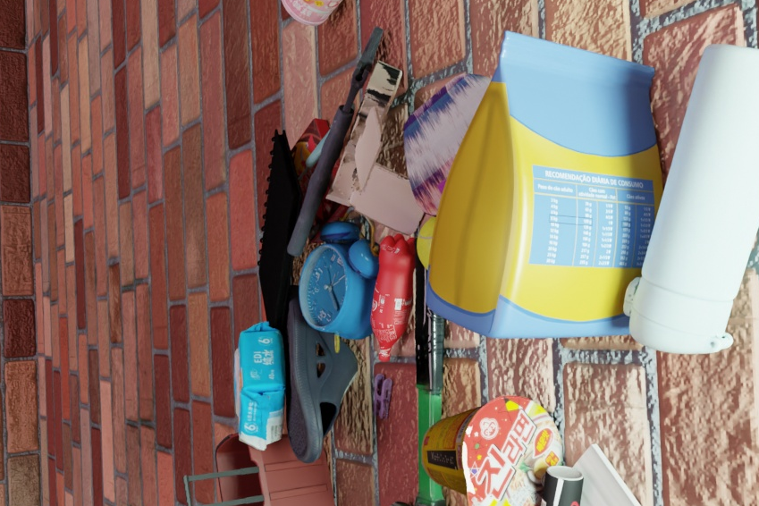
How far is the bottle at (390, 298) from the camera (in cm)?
89.0
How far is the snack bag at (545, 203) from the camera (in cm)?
60.9
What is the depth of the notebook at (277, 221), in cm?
106.3
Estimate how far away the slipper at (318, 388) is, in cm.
100.8
